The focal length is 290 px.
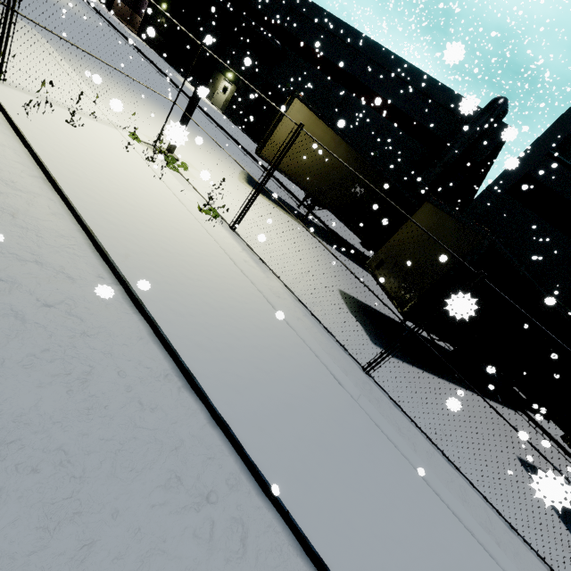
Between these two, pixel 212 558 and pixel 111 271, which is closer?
pixel 212 558

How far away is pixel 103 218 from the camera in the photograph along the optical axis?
4.43 meters

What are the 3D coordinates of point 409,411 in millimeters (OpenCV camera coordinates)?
(2744, 2803, 6340)

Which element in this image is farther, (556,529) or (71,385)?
(556,529)

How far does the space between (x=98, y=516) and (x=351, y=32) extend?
29.2 meters

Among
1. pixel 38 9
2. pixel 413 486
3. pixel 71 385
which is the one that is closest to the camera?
pixel 71 385

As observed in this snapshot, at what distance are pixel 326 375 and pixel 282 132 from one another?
10419mm

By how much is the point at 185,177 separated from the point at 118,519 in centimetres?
800

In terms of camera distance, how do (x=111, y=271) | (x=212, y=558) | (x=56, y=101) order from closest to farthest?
(x=212, y=558) < (x=111, y=271) < (x=56, y=101)

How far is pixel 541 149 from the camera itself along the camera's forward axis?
55.5 feet

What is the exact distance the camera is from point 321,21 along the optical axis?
22562 millimetres

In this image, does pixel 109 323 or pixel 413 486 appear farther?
pixel 413 486

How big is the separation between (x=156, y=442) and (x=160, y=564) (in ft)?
2.88

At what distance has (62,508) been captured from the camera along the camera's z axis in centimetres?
201

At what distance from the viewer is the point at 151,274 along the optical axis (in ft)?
13.6

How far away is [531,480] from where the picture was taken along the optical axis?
816cm

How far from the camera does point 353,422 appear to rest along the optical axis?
14.9 feet

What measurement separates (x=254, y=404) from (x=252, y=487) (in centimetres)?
87

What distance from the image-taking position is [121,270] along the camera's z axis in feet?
12.6

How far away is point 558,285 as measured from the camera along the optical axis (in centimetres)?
1725

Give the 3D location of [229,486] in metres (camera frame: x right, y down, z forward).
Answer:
(-0.55, 1.99, 2.82)

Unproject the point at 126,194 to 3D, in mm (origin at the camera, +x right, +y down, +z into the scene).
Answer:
(-2996, -1720, 5371)

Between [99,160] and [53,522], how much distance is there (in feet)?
19.6
